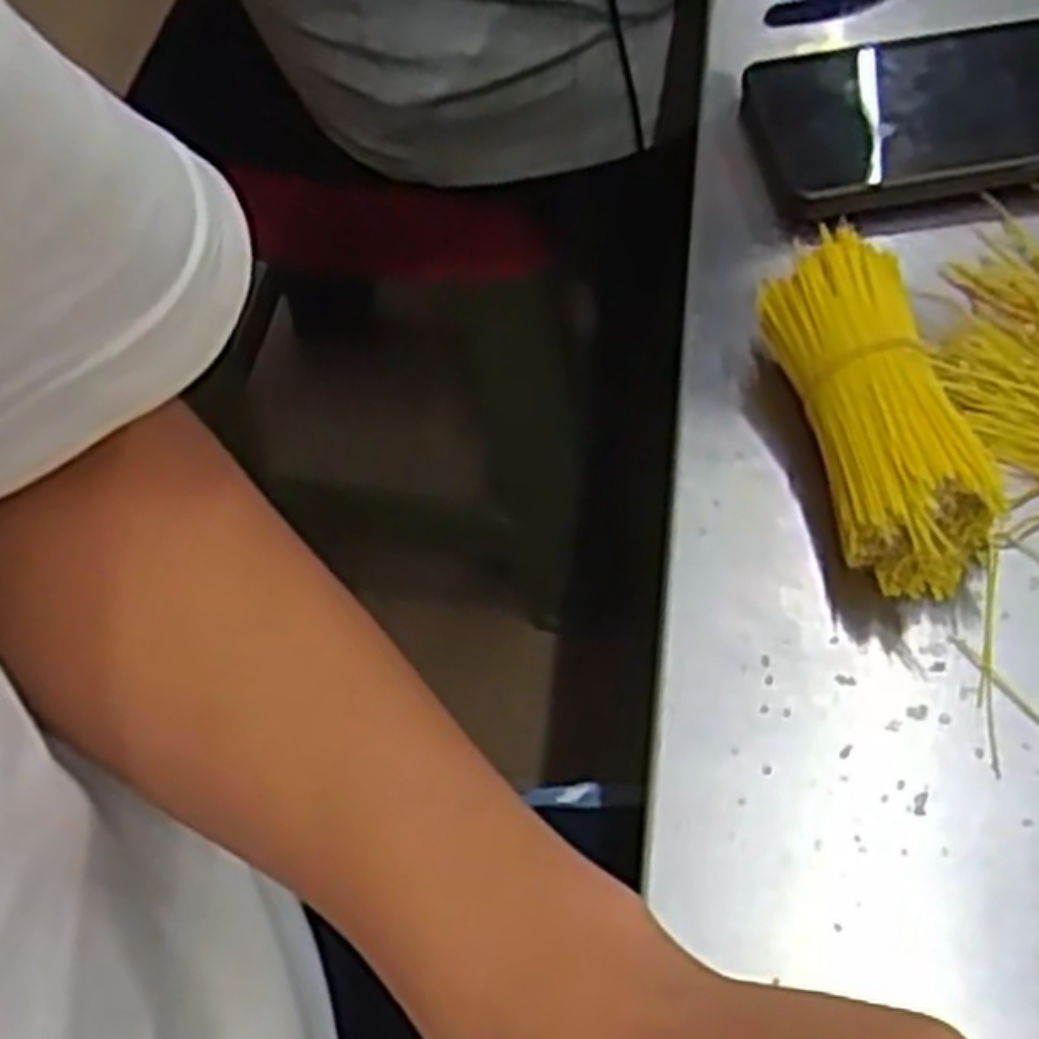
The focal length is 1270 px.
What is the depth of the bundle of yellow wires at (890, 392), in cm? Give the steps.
Edges: (819, 238), (955, 594)
Physical size ≈ 11.5 cm
Size in pixels = √((955 − 819)² + (594 − 238)²) = 381 px
Depth = focal length × physical size ÷ size in pixels = 1270 × 11.5 ÷ 381 = 38.3 cm
